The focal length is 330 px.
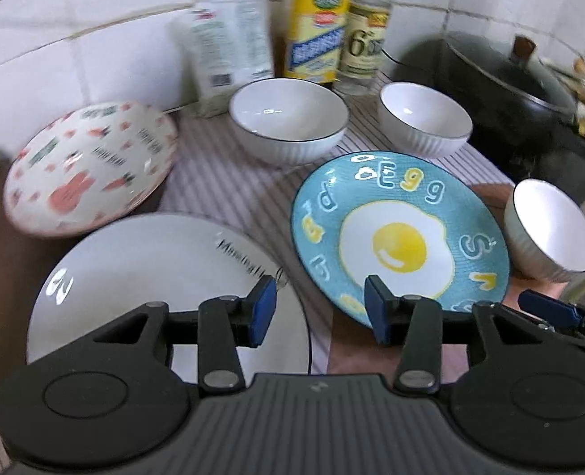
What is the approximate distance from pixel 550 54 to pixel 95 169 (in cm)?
122.8

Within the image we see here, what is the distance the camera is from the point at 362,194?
31.2 cm

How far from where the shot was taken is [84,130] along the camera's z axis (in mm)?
328

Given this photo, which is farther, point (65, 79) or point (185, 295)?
point (65, 79)

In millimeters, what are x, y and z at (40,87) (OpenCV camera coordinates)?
(-292, -159, 272)

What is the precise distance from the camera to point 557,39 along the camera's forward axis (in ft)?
2.20

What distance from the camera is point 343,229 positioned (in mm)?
291

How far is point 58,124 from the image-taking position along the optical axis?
1.014 ft

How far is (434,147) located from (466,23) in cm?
42.4

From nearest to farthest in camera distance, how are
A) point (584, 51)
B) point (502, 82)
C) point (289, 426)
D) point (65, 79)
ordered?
point (289, 426) < point (65, 79) < point (502, 82) < point (584, 51)

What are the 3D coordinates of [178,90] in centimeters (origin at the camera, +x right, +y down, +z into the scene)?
(-14.7, -18.1, 37.8)

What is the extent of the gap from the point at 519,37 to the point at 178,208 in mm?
528

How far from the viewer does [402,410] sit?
0.05 m

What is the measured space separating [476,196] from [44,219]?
41.9 cm

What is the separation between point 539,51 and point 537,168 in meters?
0.63

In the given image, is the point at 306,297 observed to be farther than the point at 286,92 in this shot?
No

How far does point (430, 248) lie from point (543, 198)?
15.3 centimetres

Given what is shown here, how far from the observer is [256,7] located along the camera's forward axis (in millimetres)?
330

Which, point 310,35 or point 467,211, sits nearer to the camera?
point 467,211

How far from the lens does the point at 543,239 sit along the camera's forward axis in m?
0.29

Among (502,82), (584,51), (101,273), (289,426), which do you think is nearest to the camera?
(289,426)

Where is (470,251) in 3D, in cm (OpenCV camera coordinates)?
(16.5, 1.6, 28.3)

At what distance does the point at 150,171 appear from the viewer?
304 mm
